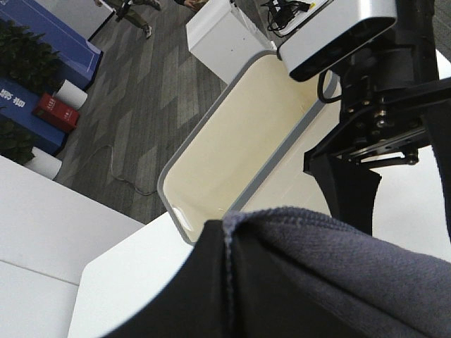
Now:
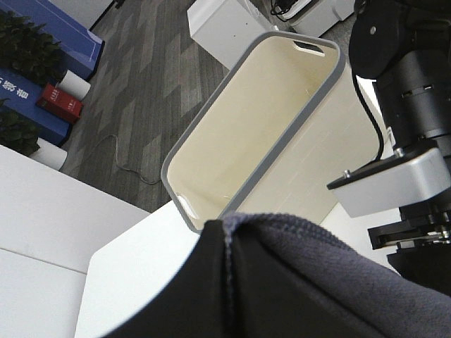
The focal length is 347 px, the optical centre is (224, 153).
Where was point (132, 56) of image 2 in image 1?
[130, 67]
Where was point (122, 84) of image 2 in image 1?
[119, 95]
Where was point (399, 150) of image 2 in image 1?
moved
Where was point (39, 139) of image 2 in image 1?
[34, 148]
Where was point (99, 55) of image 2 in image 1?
[96, 65]
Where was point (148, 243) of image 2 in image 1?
[142, 254]
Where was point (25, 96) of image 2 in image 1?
[22, 104]
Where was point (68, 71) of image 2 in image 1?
[66, 81]
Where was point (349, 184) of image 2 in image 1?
moved
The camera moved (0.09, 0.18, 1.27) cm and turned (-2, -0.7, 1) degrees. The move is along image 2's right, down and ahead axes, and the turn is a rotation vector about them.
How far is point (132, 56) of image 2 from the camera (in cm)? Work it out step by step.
In image 1: (130, 67)
Lens distortion: small
With the camera's turn undone = (130, 67) rotated by (2, 0.7, -1) degrees = (132, 56)
Shift in x = 132 − 132 = 0 px, too small to triangulate
Depth by eye ≈ 490.3 cm
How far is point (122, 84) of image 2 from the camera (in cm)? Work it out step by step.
In image 1: (119, 95)
Lens distortion: small
With the camera's turn undone = (119, 95) rotated by (2, 0.7, -1) degrees = (122, 85)
Shift in y = 85 − 84 = 1 px, too small to triangulate
Depth by eye ≈ 461.7 cm
